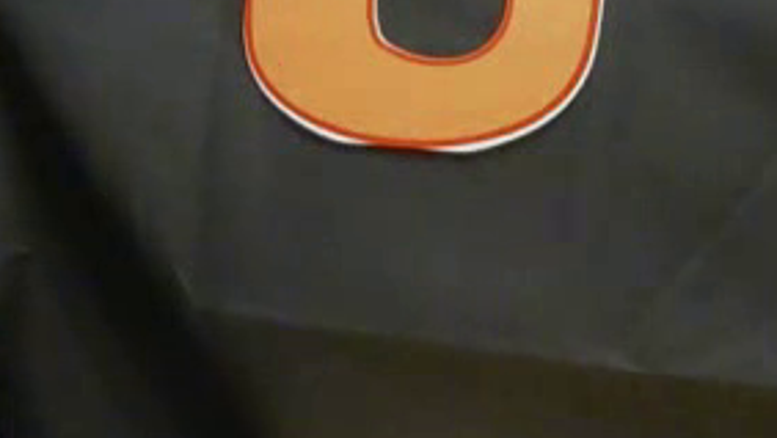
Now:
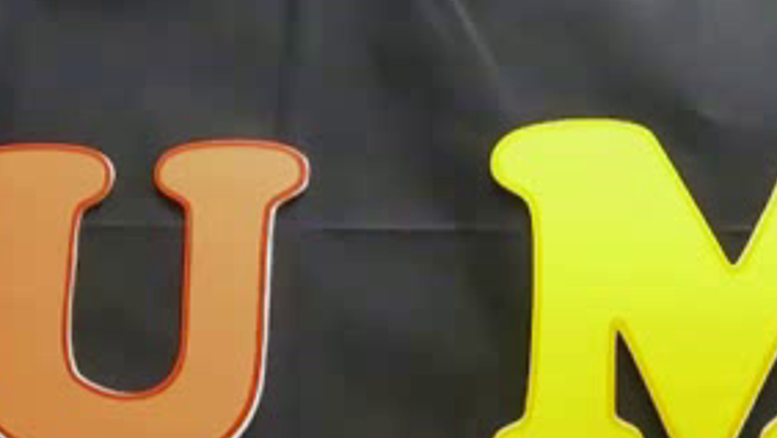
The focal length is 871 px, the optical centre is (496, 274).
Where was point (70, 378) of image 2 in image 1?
[373, 43]
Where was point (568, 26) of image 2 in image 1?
out of view
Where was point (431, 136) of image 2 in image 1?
out of view
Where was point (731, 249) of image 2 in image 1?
out of view
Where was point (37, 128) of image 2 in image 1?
out of view
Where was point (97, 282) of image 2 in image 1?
out of view
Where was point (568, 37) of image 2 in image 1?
out of view
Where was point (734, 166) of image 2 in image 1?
out of view
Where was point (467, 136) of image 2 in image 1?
out of view
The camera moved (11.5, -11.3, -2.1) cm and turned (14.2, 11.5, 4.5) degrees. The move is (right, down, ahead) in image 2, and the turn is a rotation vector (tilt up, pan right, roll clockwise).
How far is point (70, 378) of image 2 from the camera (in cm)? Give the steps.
Same point in image 1: (373, 43)
Lens distortion: too large to triangulate
Estimated depth ~ 61.4 cm
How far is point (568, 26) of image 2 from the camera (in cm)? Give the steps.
Same point in image 1: out of view, so can't triangulate
Estimated depth ~ 64.9 cm
